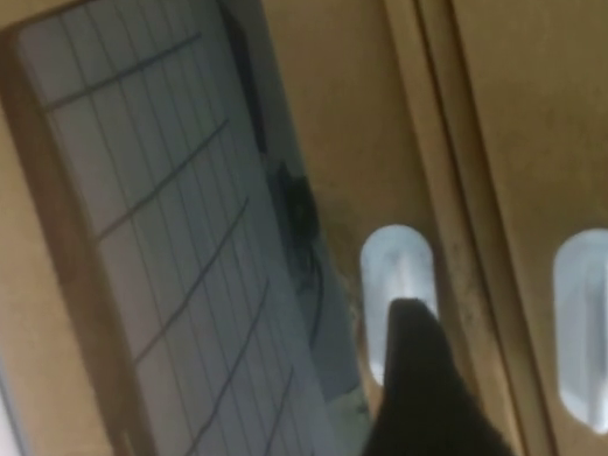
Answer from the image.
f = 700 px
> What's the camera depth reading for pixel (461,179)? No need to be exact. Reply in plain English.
It's 15 cm away.
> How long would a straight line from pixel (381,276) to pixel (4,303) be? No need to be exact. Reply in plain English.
Best guess: 11 cm.
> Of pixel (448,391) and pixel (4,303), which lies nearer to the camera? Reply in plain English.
Pixel (448,391) is nearer.
